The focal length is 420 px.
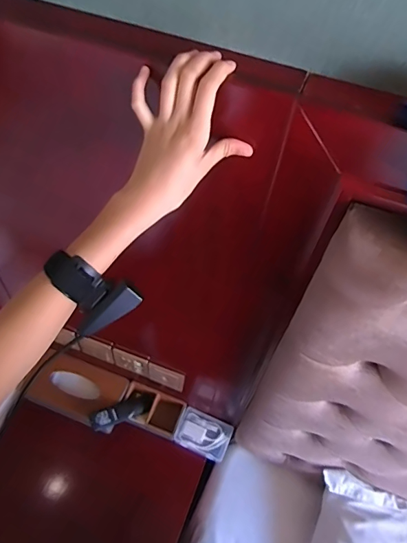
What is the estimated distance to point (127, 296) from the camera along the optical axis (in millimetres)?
424

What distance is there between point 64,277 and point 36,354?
0.259 feet

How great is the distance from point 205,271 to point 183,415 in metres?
0.385

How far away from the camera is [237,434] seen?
3.477 feet

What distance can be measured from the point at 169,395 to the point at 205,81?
874 mm

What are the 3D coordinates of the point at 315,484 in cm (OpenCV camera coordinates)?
(27.6, 52.7, 104.6)

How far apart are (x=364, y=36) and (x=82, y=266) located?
32.8 cm

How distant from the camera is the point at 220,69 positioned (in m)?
0.387

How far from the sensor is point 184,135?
0.395 meters

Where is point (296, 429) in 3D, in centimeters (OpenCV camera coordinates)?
(18.6, 31.6, 84.4)

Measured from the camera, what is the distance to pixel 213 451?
1059mm

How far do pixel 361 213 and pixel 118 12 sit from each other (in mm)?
324

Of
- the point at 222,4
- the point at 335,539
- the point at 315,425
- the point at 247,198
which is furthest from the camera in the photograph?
the point at 247,198

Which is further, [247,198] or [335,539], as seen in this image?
[247,198]

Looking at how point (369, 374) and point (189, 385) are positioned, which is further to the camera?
point (189, 385)

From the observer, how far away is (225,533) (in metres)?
0.980

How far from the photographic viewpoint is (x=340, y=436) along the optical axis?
0.801m

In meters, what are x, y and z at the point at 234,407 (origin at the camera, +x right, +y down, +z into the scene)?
(0.080, 0.355, 1.108)

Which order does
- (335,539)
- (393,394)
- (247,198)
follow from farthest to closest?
(247,198) > (335,539) > (393,394)

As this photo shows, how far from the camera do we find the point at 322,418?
76.7 cm

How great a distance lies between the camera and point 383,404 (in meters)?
0.644

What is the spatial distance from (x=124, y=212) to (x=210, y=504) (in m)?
0.876

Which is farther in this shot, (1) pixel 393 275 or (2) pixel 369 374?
(2) pixel 369 374
